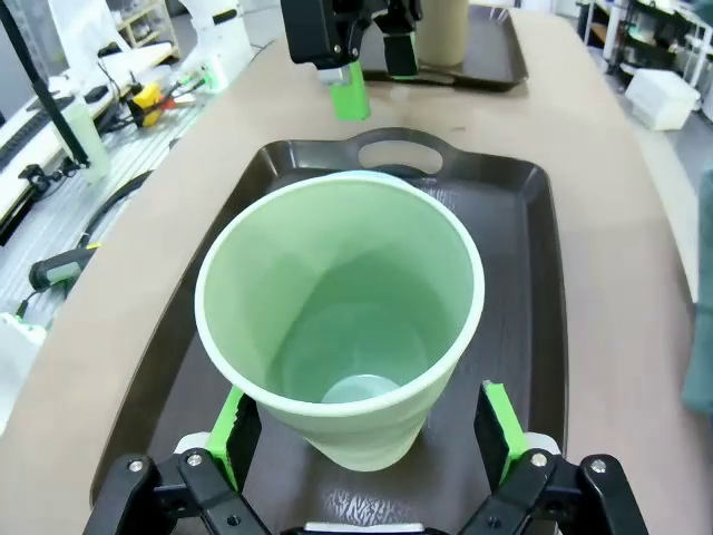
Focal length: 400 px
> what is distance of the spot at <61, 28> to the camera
585 mm
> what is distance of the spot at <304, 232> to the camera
140 mm
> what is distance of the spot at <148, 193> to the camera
419 mm
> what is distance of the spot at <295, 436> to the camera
242 mm
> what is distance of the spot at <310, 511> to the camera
214 mm
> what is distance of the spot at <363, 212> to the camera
136 mm
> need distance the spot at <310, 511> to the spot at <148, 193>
382 mm
